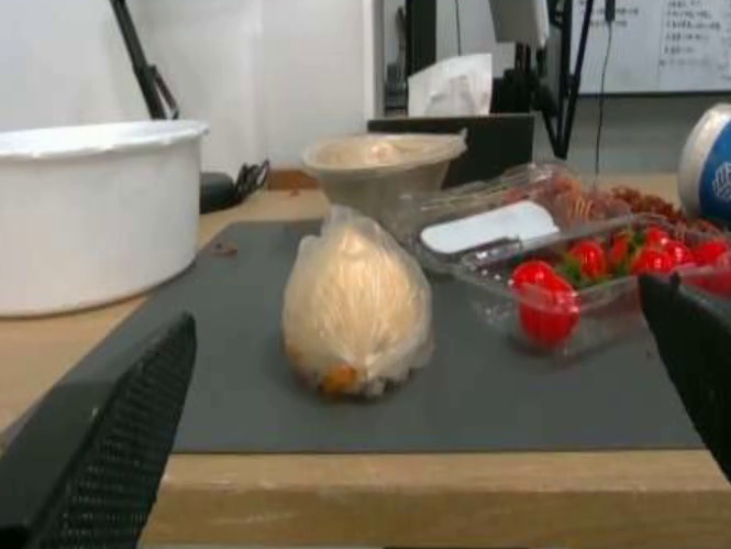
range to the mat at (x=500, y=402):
10.4 in
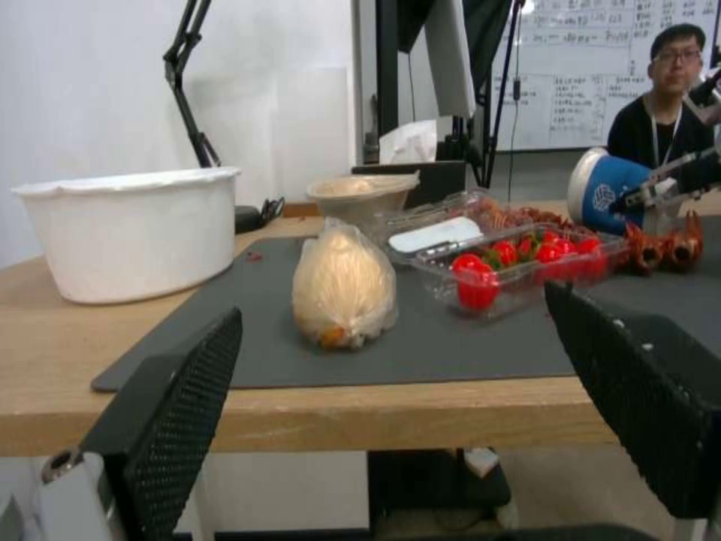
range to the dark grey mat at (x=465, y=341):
10.5 in
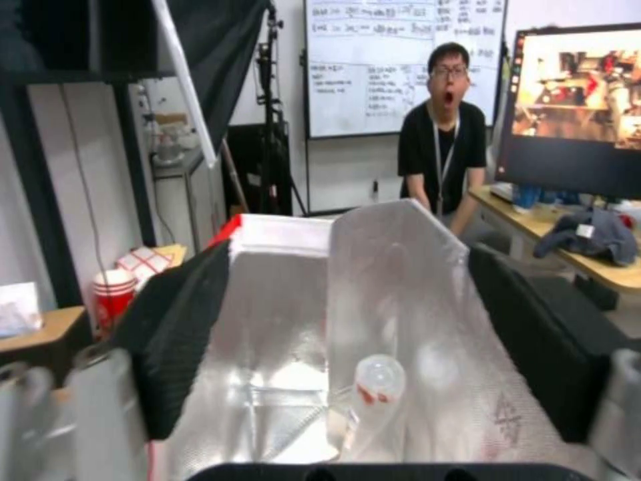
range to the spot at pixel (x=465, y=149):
65.0 in
